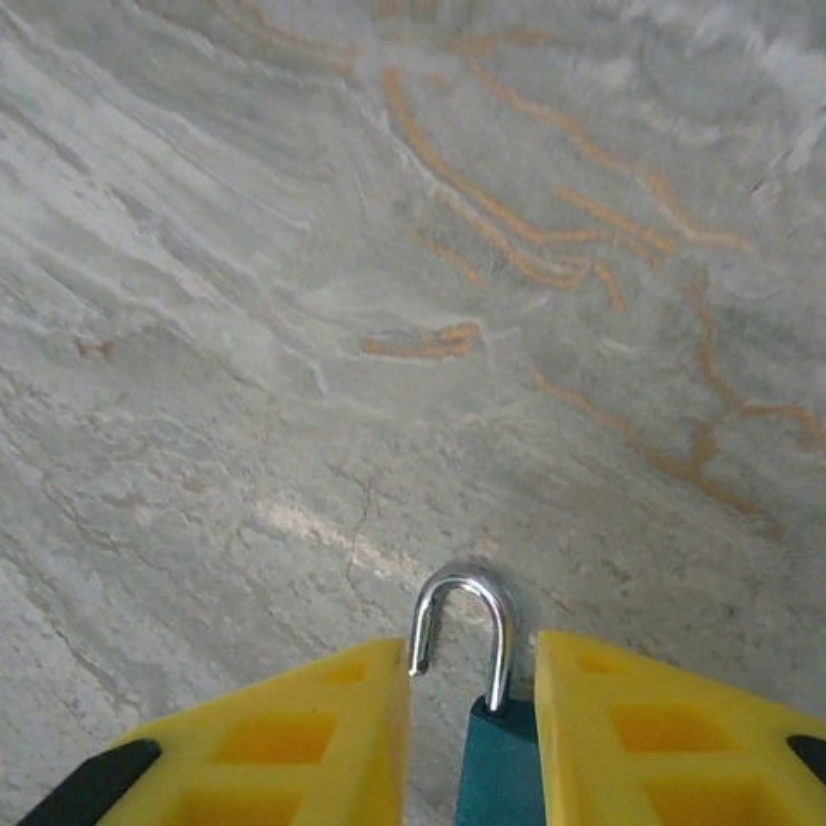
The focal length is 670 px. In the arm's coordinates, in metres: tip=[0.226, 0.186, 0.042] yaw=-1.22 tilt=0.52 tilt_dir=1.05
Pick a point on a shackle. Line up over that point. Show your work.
Shackle: at (503, 639)
Where the gripper would land: (530, 599)
Gap right in the picture ≈ -0.005 m
Gap up in the picture ≈ -0.008 m
Picture right, in the arm's axes = (cos(yaw), sin(yaw)) = (cos(-1.22), sin(-1.22)) = (0.344, -0.939)
Picture up, in the arm's axes = (-sin(yaw), cos(yaw)) = (0.939, 0.344)
Move = gap right × picture right + gap up × picture up = -0.005 × (0.344, -0.939) + (-0.008) × (0.939, 0.344) = (-0.009, 0.002) m
Goal = tip + move = (0.226, 0.186) + (-0.009, 0.002) = (0.217, 0.188) m
Distance to move = √((-0.009)² + 0.002²) = 0.009 m
Lined up before moving (within 0.02 m)? 0.009 < 0.02, so yes
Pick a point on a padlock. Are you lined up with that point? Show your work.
Padlock: at (498, 766)
Where the gripper would land: (530, 599)
Gap right in the picture ≈ -0.004 m
Gap up in the picture ≈ -0.027 m
Picture right, in the arm's axes = (cos(yaw), sin(yaw)) = (cos(-1.22), sin(-1.22)) = (0.344, -0.939)
Picture up, in the arm's axes = (-sin(yaw), cos(yaw)) = (0.939, 0.344)
Move = gap right × picture right + gap up × picture up = -0.004 × (0.344, -0.939) + (-0.027) × (0.939, 0.344) = (-0.027, -0.006) m
Goal = tip + move = (0.226, 0.186) + (-0.027, -0.006) = (0.199, 0.180) m
Distance to move = √((-0.027)² + (-0.006)²) = 0.028 m
Lined up (within 0.02 m)? 0.028 ≥ 0.02, so no
